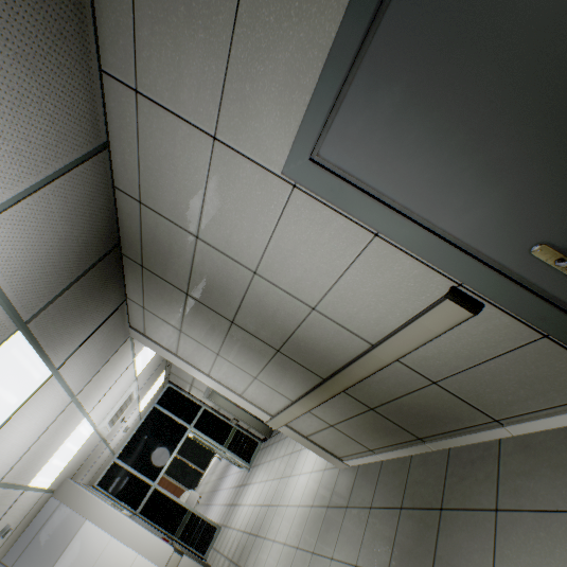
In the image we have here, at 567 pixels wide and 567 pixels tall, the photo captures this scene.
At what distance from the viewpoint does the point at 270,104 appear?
153 centimetres

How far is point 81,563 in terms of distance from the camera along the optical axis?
4955 mm

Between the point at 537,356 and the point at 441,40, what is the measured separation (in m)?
1.62

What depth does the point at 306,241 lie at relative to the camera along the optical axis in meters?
1.99

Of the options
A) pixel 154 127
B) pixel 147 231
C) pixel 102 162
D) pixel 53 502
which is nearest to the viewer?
pixel 154 127

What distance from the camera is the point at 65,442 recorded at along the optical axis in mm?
4425

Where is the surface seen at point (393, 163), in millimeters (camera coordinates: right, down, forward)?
(461, -504, 1466)

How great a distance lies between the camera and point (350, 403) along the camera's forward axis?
314 cm

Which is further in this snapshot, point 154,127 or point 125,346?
point 125,346

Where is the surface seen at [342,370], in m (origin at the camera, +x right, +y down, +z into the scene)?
(0.46, 0.69, 2.70)

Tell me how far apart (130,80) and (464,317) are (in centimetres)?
213

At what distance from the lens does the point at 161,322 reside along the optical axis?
3.77m

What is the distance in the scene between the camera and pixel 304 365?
3.02 m

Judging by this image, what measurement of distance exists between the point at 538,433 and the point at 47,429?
179 inches

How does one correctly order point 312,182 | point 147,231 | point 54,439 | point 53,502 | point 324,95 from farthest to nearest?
point 53,502 → point 54,439 → point 147,231 → point 312,182 → point 324,95

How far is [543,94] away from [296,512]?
548 cm

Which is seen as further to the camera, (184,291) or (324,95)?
(184,291)

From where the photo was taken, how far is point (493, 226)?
58.1 inches

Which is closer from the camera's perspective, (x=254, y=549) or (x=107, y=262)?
(x=107, y=262)

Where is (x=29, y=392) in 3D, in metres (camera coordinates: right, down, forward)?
(-2.23, 0.96, 2.85)

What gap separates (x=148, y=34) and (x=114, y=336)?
131 inches

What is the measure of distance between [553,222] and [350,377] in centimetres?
176

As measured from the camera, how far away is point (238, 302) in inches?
109
